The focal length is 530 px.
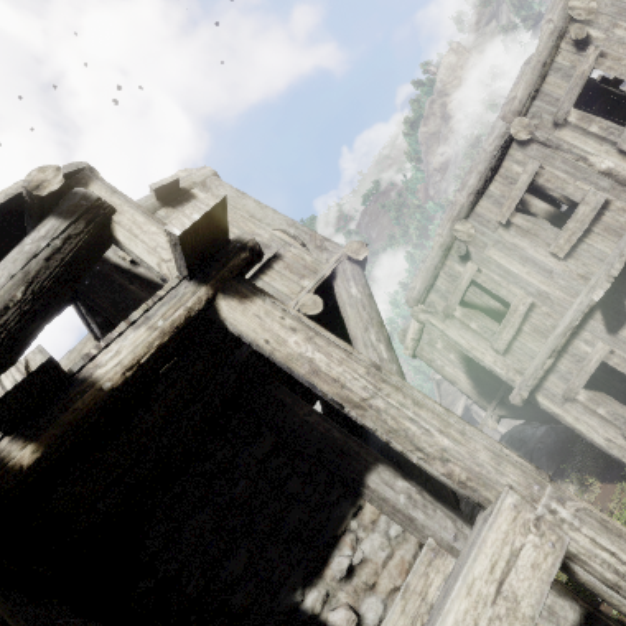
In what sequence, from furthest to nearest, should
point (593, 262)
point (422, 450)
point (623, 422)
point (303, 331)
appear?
point (623, 422) → point (593, 262) → point (303, 331) → point (422, 450)

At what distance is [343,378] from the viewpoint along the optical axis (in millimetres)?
3789

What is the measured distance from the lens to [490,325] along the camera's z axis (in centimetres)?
1110

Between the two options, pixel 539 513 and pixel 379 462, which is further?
pixel 379 462

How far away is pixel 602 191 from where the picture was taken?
9.05 meters

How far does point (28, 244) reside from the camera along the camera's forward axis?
412cm

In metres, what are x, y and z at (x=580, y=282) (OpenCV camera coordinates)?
(4.93, -0.63, 9.79)

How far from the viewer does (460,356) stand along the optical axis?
1412cm

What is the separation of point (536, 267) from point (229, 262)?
7.76 meters

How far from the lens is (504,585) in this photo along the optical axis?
124 inches

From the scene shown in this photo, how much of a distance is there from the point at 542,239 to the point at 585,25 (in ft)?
12.4

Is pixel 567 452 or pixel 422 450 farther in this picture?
pixel 567 452

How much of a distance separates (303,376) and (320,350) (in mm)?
234

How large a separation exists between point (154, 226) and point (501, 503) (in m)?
3.28

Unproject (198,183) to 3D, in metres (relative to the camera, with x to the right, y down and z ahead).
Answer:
(-1.74, -1.99, 7.73)

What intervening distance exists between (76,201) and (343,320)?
3.97 meters

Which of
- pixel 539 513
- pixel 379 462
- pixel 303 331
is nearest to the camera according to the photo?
pixel 539 513

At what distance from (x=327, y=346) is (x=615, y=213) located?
7.60 m

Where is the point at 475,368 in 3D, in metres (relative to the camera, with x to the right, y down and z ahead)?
(4.15, 1.30, 13.95)

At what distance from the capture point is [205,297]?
4062mm

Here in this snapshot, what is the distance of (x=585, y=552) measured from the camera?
3.25 meters

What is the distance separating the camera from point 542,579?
3.16 meters

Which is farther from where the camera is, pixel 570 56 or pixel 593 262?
pixel 593 262
